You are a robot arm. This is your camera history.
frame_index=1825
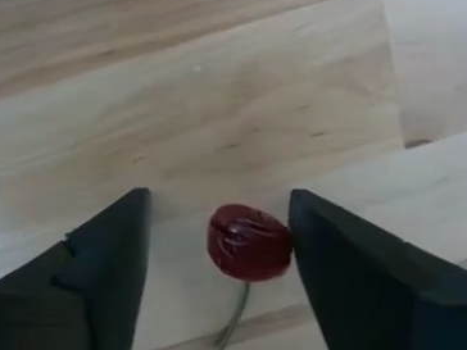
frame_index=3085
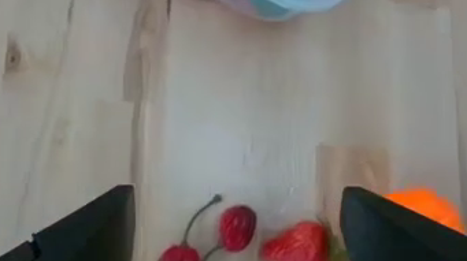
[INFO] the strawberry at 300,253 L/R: right
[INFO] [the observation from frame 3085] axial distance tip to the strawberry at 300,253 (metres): 0.085
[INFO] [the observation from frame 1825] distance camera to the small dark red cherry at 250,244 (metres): 0.096
